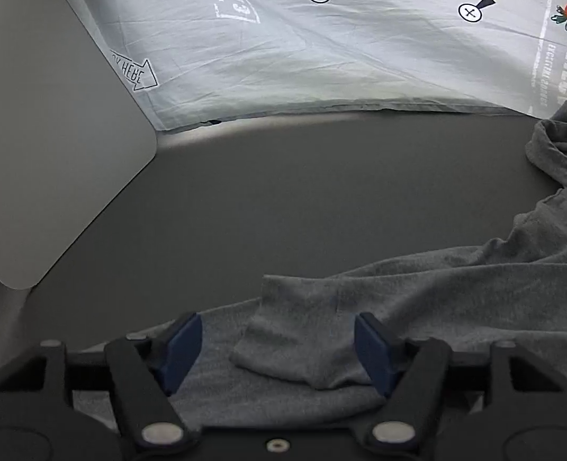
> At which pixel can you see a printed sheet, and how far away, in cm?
(379, 30), 45.3 cm
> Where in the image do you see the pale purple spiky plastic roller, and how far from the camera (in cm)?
no pale purple spiky plastic roller in view
